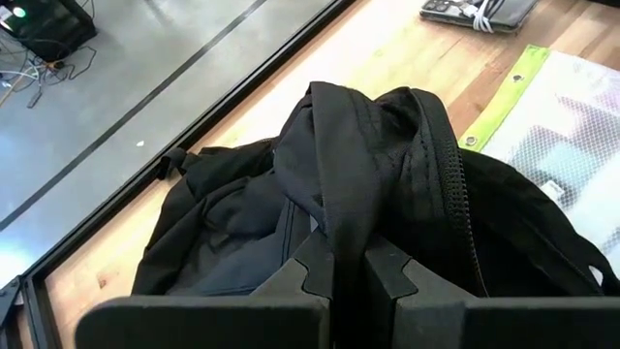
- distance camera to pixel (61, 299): 463 millimeters.
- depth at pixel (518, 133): 374 millimeters.
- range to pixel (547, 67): 403 millimeters.
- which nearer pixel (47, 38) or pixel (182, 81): Pixel (182, 81).
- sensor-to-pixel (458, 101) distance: 418 millimeters.
